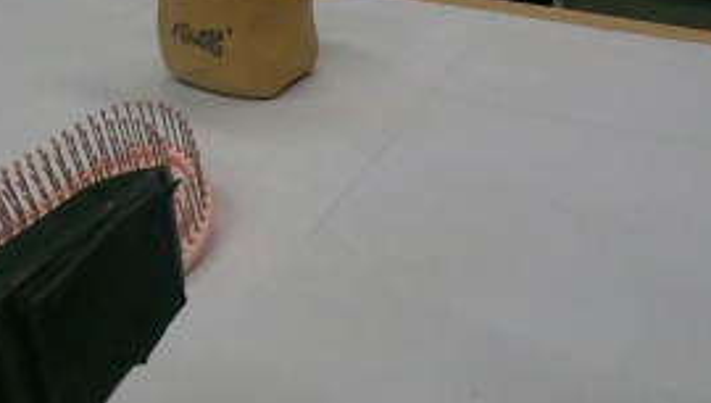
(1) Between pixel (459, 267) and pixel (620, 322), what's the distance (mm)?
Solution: 56
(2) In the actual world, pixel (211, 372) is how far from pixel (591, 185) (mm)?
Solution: 168
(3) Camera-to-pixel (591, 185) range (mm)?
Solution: 239
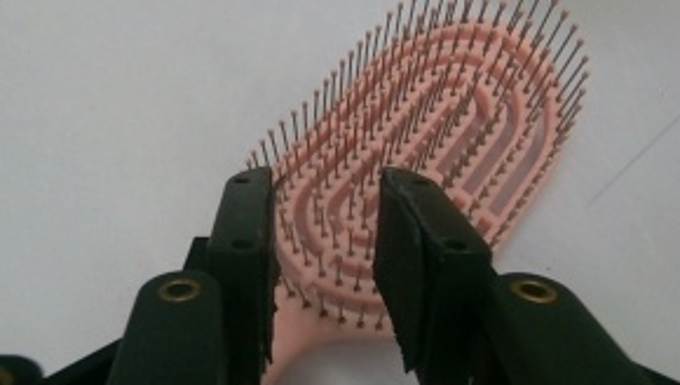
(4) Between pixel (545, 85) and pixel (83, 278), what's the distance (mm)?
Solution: 165
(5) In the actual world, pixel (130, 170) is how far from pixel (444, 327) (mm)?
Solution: 131
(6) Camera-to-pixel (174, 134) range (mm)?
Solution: 178
